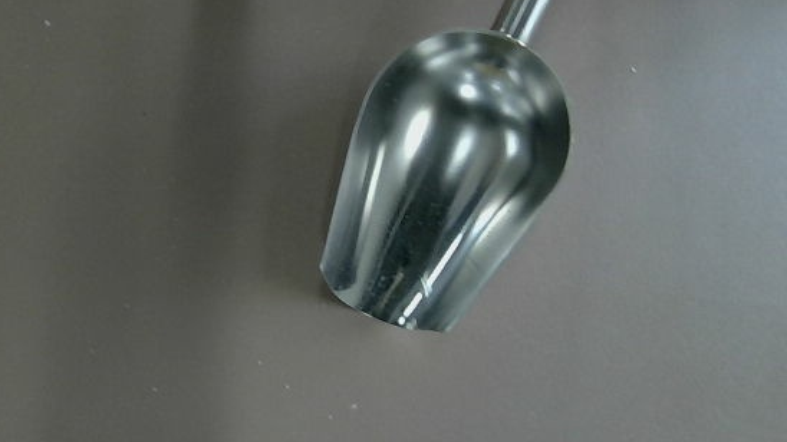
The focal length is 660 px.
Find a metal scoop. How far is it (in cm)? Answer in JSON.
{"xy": [460, 145], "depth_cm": 31.5}
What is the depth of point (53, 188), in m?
0.332
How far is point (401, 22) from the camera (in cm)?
34.1
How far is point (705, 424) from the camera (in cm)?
34.7
